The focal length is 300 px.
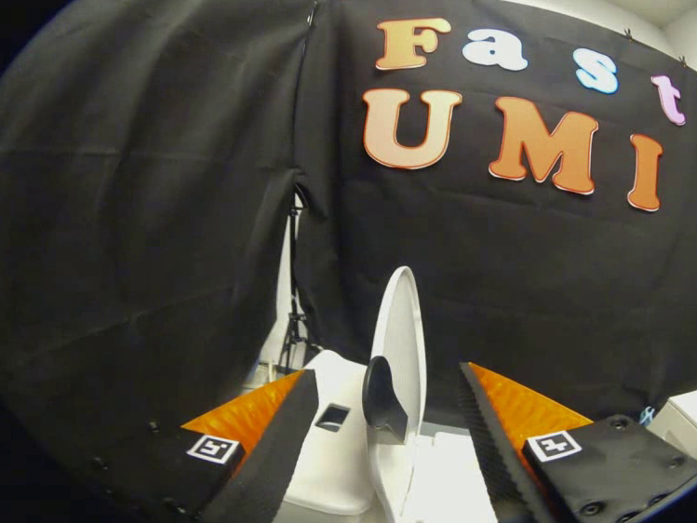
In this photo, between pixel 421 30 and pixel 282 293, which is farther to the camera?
pixel 282 293

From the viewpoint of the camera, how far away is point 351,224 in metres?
1.198

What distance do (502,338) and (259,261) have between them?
3.440 ft

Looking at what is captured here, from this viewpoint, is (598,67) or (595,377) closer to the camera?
(598,67)

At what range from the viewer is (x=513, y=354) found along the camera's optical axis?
1059mm

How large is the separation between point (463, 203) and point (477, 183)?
0.313 ft

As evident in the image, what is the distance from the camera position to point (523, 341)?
3.372 ft

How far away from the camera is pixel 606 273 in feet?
2.697

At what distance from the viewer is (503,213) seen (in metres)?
0.932

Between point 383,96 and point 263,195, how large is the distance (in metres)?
0.635

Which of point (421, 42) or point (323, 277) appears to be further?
point (323, 277)

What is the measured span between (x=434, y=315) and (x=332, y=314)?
0.526 meters

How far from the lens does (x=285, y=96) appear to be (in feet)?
3.183

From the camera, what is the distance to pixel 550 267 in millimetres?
913

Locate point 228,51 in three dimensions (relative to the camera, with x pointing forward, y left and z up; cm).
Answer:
(63.2, 40.8, 71.3)

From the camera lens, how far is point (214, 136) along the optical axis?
30.67 inches

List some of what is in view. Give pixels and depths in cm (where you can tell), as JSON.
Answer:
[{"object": "white toilet lid", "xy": [403, 323]}, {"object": "thin dark stand", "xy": [295, 323], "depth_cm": 155.8}]

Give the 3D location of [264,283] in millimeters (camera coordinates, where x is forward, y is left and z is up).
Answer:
(1275, 368, -112)
